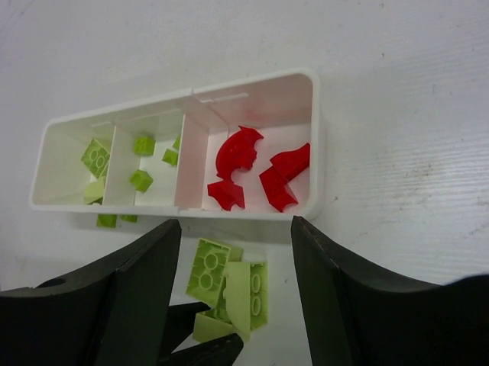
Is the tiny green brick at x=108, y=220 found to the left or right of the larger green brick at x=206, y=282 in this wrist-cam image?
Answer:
Left
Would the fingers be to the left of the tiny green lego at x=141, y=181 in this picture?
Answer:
No
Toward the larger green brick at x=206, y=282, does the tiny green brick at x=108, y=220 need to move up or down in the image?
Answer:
Down
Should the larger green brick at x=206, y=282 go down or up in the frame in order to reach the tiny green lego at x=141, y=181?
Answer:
Up
